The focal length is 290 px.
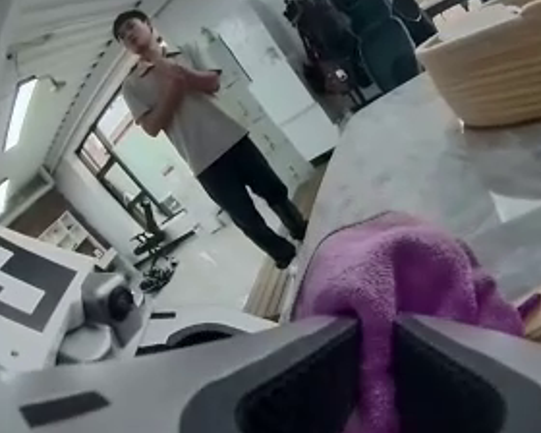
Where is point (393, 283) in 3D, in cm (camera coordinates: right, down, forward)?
(4.3, 2.6, 10.0)

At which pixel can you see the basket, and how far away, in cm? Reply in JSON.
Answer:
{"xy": [528, 49], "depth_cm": 13.5}

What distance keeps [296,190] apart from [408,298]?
321.9cm

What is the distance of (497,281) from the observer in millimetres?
127

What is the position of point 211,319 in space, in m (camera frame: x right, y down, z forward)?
(-0.037, 0.062, 0.183)

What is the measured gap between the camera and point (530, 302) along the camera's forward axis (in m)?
0.10

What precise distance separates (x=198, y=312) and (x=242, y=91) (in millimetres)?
3078

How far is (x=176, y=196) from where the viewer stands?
4.46 metres

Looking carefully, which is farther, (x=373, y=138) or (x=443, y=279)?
(x=373, y=138)

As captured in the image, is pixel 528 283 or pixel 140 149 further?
pixel 140 149

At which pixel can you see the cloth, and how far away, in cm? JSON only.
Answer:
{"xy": [391, 277], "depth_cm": 10.0}

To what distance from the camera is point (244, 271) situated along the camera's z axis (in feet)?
9.29

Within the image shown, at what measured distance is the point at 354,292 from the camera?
103mm

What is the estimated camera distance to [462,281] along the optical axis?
0.300 feet

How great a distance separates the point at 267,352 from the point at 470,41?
0.25 meters

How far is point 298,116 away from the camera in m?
2.86

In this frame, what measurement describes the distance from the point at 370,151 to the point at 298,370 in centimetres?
33.9

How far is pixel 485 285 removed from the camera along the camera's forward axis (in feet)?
0.30

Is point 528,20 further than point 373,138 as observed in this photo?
No
